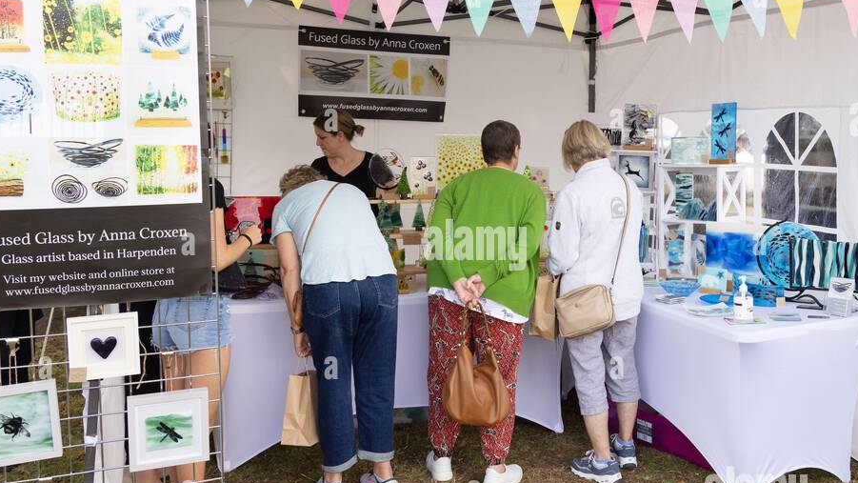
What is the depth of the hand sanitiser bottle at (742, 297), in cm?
371.9
